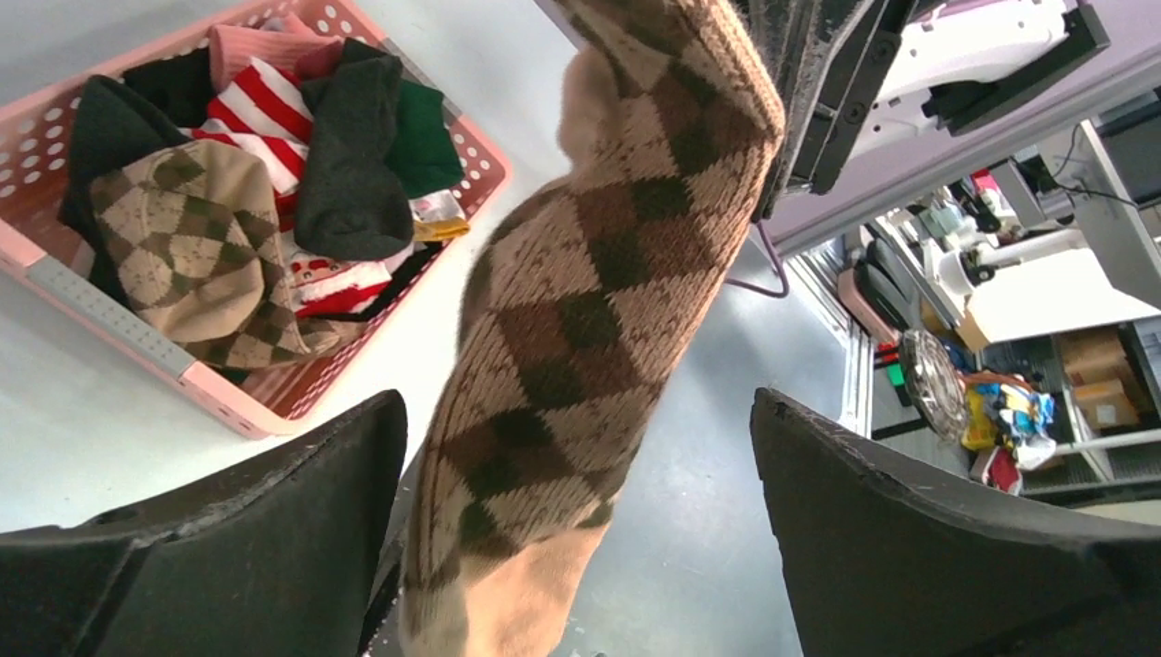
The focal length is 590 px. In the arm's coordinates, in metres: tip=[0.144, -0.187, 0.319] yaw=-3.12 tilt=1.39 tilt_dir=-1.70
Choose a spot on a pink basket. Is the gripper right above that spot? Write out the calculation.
Pink basket: pixel (34, 133)
Where the gripper would land: (274, 529)
Gap right in the picture ≈ -0.169 m
Gap up in the picture ≈ 0.182 m
Picture right, in the arm's axes = (cos(yaw), sin(yaw)) = (cos(-3.12), sin(-3.12)) = (-1.000, -0.022)
Picture up, in the arm's axes = (-sin(yaw), cos(yaw)) = (0.022, -1.000)
Move = gap right × picture right + gap up × picture up = -0.169 × (-1.000, -0.022) + 0.182 × (0.022, -1.000) = (0.173, -0.178) m
New position = tip + move = (0.144, -0.187) + (0.173, -0.178) = (0.317, -0.365) m
Distance to move = √(0.173² + (-0.178)²) = 0.248 m
Lined up (within 0.02 m)? 0.248 ≥ 0.02, so no
